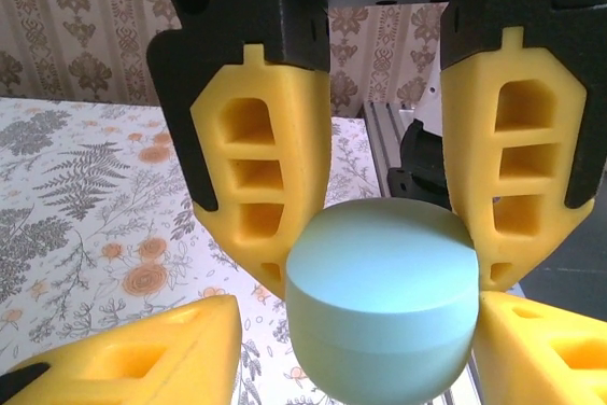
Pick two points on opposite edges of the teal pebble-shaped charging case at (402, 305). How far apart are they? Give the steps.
True span ≈ 3.6 cm
Edge pixels: (286, 305), (478, 305)
Span in the image = 478 - 286 = 192 px
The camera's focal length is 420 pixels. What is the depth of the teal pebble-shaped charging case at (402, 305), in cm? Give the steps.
Depth = focal length × true span / span in the image = 420 × 3.6 / 192 = 7.9 cm
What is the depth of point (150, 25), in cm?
66.7
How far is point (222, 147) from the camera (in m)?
0.083
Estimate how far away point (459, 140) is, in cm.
8.6
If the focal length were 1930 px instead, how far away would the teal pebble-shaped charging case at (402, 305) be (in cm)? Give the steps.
Depth = focal length × true span / span in the image = 1930 × 3.6 / 192 = 36.2 cm
